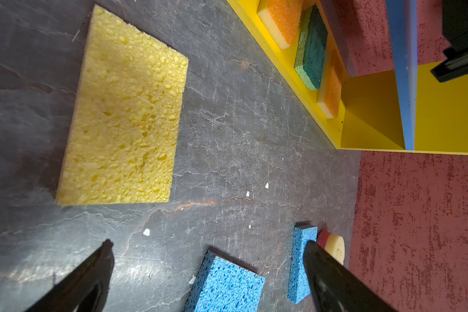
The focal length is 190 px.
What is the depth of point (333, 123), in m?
0.46
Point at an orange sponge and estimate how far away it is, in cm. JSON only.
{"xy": [328, 100], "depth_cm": 38.3}
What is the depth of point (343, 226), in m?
0.59
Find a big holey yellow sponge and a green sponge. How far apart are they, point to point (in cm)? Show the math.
Big holey yellow sponge: at (118, 159), depth ≈ 13.4 cm
Green sponge: at (313, 36), depth ≈ 32.0 cm
Gap across the image ≈ 29.8 cm
Depth gap = 32.0 - 13.4 = 18.6 cm
Total distance = √(gap across the image² + depth gap²) = √(29.8² + 18.6²) = 35.1 cm
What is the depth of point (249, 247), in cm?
26.6
